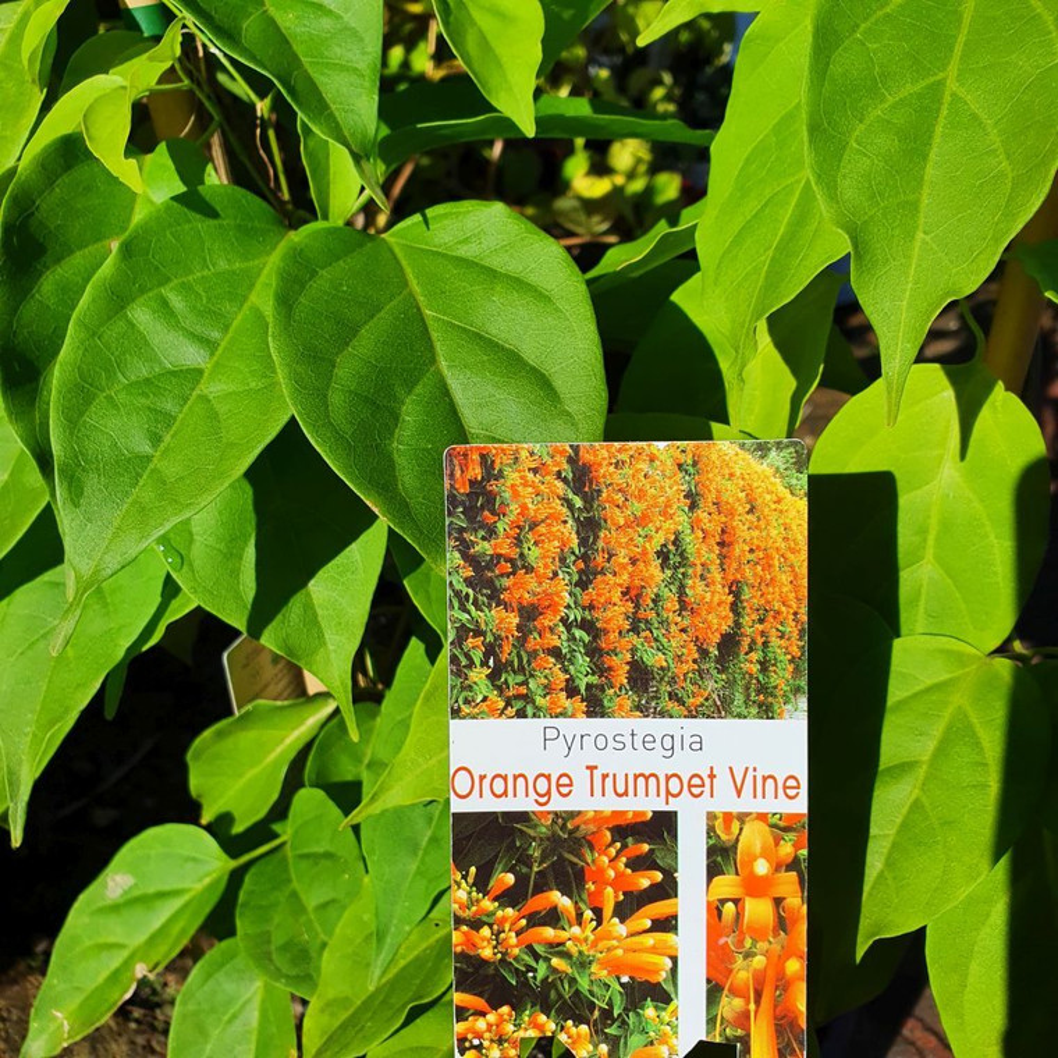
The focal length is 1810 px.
> I need the actual distance from the green leaf @ (164, 379) to the point at (849, 693), not the on-screen one.
15.0 centimetres
> Quick one: depth of the green leaf @ (164, 379)?
32.8 centimetres
> Which is at less depth: the point at (249, 16) or the point at (849, 693)?
the point at (249, 16)
> Length of the straight line joining the point at (249, 16) and the point at (1026, 698)?
19.8 centimetres
> At what distance from the camera does the point at (1026, 698) appear?
36.0 centimetres
